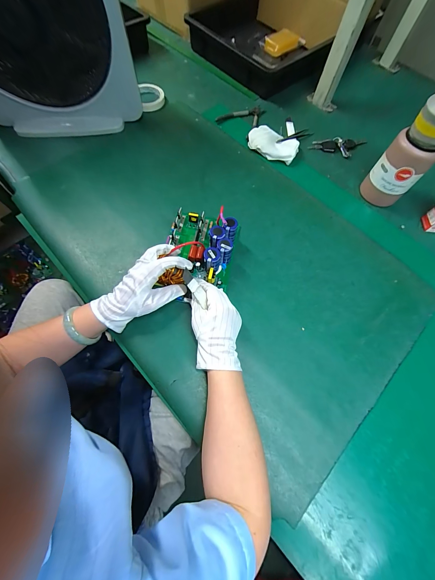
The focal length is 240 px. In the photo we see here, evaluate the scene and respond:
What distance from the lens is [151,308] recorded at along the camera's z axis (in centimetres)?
38.9

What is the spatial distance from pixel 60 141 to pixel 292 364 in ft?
2.373

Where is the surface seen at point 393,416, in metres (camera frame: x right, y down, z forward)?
(0.284, 0.204, 0.383)

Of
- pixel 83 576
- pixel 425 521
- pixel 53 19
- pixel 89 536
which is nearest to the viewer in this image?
pixel 83 576

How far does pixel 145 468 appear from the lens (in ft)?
1.360

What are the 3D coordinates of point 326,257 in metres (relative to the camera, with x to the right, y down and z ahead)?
(0.226, -0.068, 0.494)

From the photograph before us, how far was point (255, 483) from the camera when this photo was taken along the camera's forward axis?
0.288 m

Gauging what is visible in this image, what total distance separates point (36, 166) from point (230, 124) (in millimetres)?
481

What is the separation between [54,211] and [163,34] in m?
0.670

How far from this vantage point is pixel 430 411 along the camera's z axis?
1.283ft

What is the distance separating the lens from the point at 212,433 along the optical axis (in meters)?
0.314

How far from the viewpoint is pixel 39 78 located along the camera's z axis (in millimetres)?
489

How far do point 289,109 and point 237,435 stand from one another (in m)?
0.825

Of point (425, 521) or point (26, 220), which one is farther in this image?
point (26, 220)

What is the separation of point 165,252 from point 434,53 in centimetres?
173.9

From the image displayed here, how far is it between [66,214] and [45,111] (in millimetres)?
264

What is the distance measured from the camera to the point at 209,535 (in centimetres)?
23.5

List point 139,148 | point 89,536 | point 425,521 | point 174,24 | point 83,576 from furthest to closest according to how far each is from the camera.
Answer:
point 174,24 > point 139,148 > point 425,521 > point 89,536 > point 83,576

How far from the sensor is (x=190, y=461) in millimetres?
477

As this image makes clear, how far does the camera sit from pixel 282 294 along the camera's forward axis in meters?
0.458

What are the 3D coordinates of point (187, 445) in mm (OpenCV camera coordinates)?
(-57, 297, 453)

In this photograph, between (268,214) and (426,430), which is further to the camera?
(268,214)

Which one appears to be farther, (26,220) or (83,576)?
(26,220)
